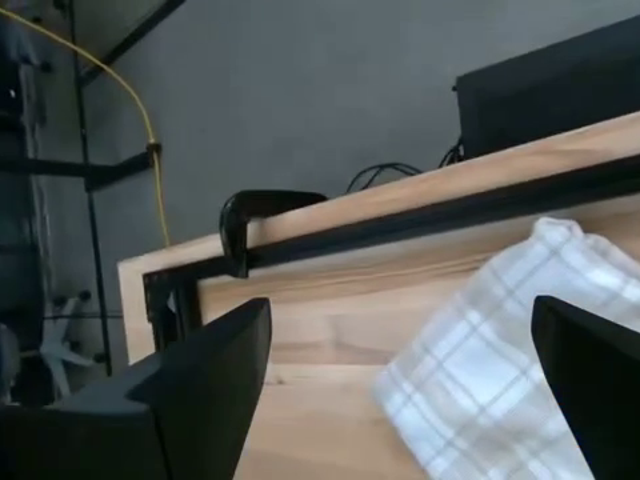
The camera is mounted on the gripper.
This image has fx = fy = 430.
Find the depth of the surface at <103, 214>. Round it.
Roughly 8 feet.

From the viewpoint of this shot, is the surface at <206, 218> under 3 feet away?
no

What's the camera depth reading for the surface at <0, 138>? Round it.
I'd say 10 feet.

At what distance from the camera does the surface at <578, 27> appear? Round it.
Its depth is about 3 feet.

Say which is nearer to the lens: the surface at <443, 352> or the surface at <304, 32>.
It's the surface at <443, 352>.

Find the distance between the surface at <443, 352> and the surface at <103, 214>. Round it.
Somewhere around 9 feet.

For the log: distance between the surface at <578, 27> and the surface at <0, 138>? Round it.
It's about 11 feet.

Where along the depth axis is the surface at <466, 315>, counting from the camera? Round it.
Roughly 1 foot.

